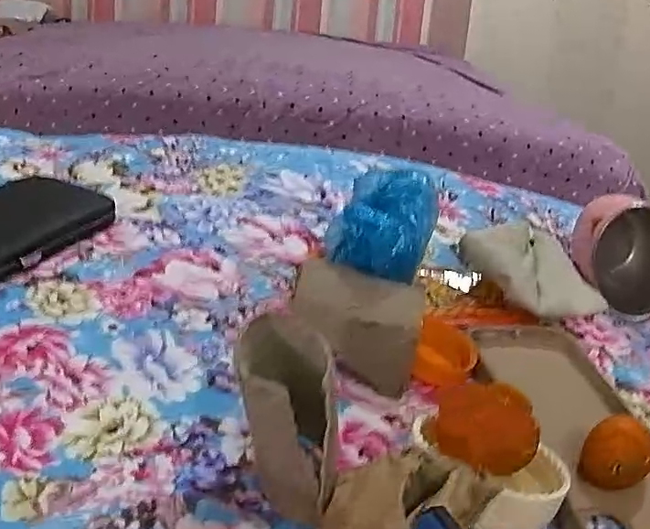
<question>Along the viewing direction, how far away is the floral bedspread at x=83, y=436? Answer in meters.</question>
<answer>0.175</answer>
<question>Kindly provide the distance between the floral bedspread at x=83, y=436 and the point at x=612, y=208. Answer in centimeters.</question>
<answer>34.1</answer>
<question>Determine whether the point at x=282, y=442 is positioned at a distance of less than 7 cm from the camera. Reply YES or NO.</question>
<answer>NO</answer>
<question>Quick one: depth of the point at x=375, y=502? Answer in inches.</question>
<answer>5.4</answer>
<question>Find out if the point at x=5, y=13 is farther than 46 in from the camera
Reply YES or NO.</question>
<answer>YES</answer>
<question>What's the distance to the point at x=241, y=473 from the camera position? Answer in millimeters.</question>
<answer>179</answer>
